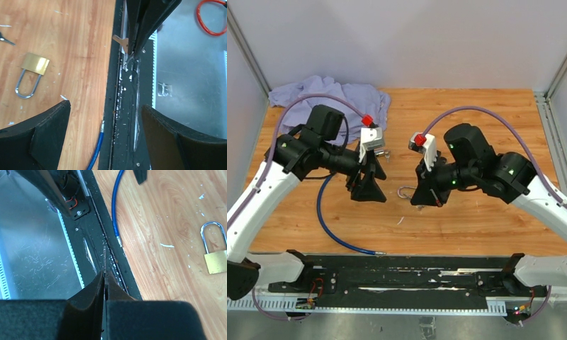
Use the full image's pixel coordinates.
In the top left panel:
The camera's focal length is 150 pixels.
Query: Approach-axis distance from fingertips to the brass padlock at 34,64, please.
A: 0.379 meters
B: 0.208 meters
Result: B
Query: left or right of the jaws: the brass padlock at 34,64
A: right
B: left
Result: B
